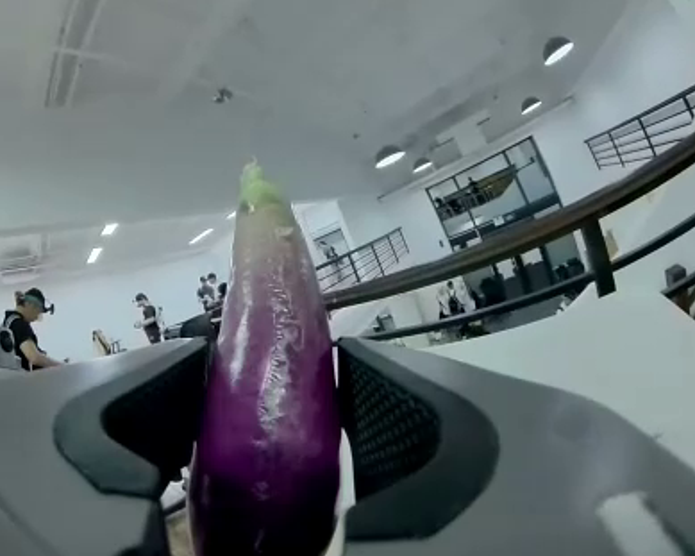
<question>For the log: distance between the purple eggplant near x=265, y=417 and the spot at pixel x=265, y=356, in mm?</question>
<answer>Close to 18 millimeters.</answer>
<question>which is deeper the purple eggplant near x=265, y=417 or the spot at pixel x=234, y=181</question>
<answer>I think the spot at pixel x=234, y=181.</answer>
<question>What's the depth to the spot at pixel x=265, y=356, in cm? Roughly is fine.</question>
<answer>The depth is 8 centimeters.</answer>
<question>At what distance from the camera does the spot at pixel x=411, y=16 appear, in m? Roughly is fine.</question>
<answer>Looks like 2.52 meters.</answer>
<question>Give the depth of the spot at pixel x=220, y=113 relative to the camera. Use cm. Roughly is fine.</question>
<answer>Estimated at 279 centimeters.</answer>
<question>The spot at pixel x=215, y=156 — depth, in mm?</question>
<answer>Approximately 2781 millimeters.</answer>
